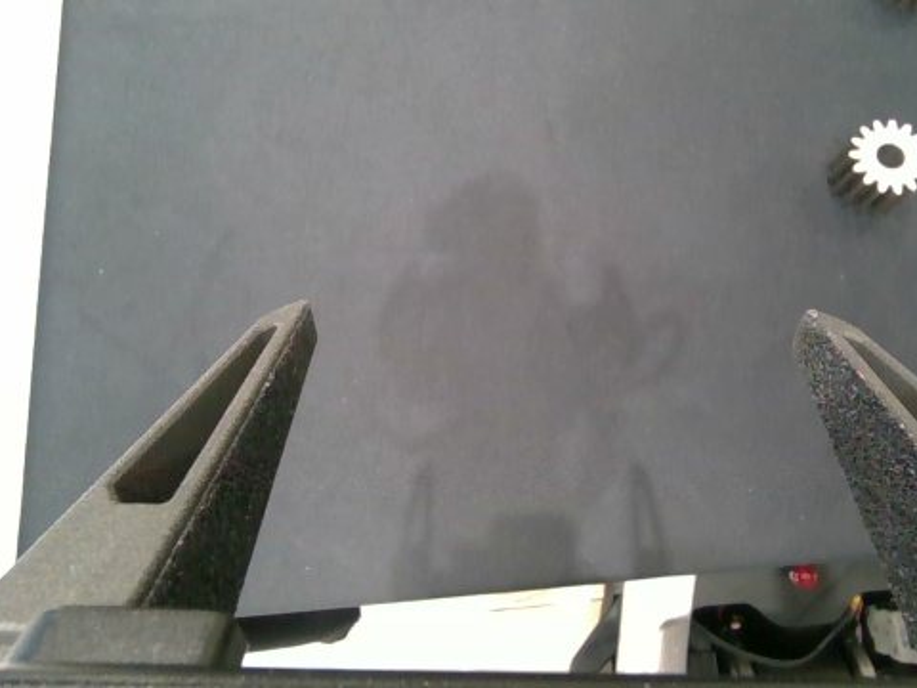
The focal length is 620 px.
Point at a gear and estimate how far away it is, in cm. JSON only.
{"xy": [879, 169], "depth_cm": 32.1}
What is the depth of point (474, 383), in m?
0.33
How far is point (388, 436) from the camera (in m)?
0.32
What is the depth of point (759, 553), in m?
0.30
